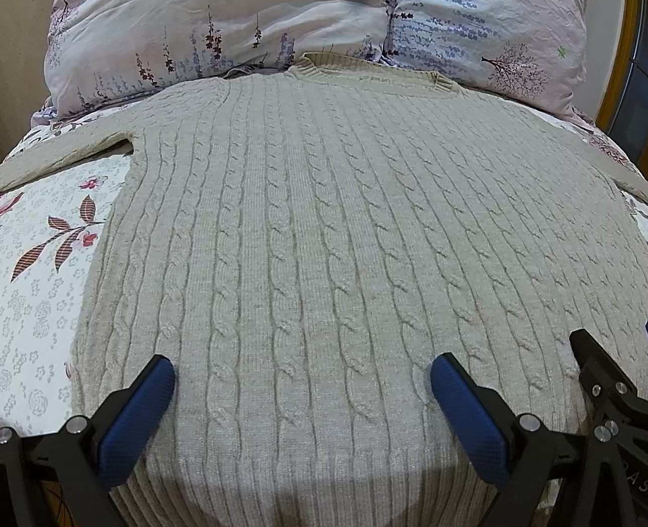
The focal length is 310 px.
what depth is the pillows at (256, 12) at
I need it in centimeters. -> approx. 27.9 cm
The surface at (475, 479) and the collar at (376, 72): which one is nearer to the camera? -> the surface at (475, 479)
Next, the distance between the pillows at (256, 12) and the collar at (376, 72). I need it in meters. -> approx. 0.177 m
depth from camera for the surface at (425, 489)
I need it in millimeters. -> approx. 83 mm
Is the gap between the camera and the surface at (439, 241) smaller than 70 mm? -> no
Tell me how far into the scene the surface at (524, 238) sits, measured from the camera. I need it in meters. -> approx. 0.167 m
